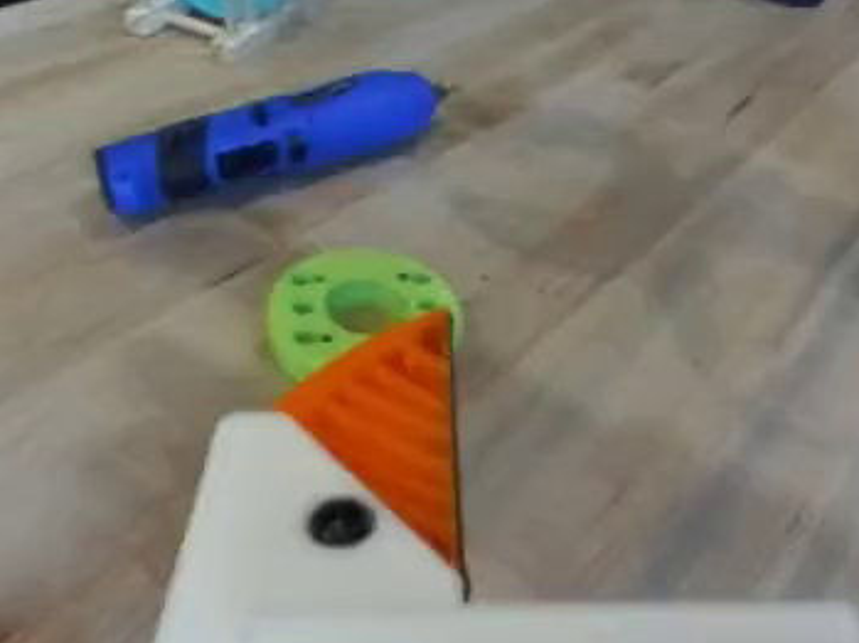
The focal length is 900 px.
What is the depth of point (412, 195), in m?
0.52
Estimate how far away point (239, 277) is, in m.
0.45
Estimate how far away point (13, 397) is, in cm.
37.6
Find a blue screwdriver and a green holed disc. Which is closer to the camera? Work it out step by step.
Blue screwdriver: pixel (299, 134), depth: about 49.5 cm
Green holed disc: pixel (348, 291), depth: about 43.3 cm
Depths: 43.3 < 49.5
Closer to the camera: green holed disc
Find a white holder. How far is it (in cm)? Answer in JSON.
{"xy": [156, 13], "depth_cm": 62.9}
